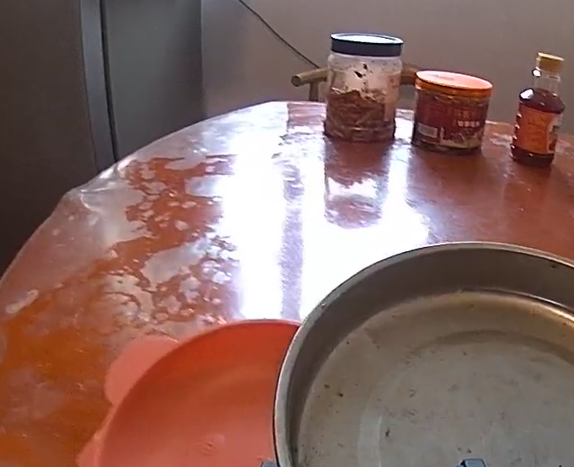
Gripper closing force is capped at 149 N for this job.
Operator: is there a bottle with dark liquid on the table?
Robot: Yes, a small bottle of dark reddish liquid stands at the right side of the table.
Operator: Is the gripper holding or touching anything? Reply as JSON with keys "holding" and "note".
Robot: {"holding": null, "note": "only small bits at the bottom edge may be the gripper, no grasped object can be made out"}
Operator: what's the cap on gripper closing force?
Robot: The gripper closing force is capped at 149 N.
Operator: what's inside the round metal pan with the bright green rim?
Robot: The pan's rim is grey metal, not green, and no food is visible in it.
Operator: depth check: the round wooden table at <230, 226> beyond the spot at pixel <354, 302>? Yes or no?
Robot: yes
